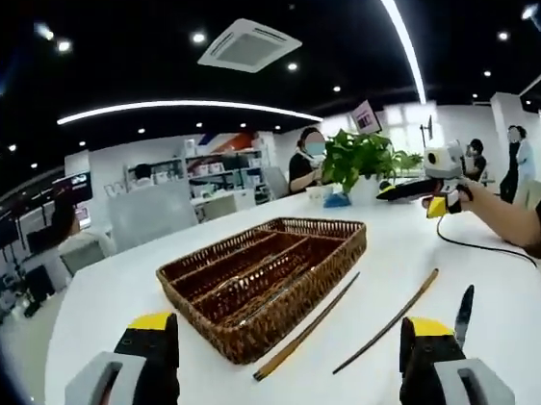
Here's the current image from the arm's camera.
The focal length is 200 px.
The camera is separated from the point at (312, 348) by 0.16 metres.
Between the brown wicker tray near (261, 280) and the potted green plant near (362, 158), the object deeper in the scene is the potted green plant.
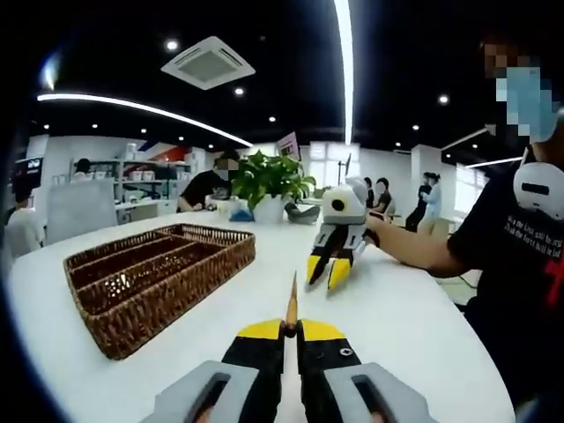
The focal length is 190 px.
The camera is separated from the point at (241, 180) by 0.73 metres.
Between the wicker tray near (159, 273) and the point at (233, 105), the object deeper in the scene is the point at (233, 105).
